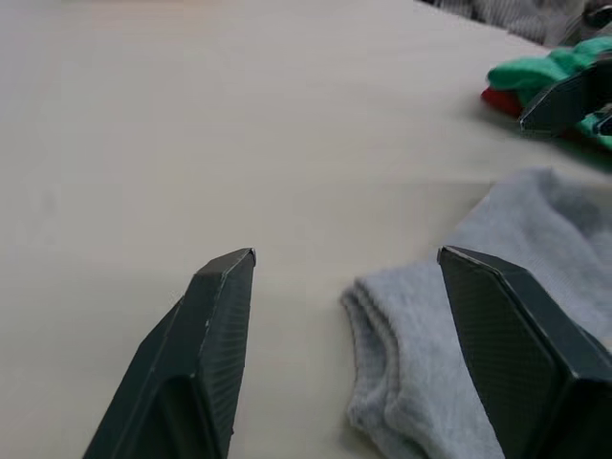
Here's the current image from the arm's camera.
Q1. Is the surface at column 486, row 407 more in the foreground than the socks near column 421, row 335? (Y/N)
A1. Y

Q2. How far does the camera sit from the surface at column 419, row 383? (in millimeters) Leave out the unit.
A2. 133

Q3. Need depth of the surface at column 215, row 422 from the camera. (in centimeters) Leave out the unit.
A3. 6.3

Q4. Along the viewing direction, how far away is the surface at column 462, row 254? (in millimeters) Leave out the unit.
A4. 90

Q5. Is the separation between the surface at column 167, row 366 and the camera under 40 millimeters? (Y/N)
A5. N

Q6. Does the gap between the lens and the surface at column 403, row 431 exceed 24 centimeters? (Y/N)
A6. N

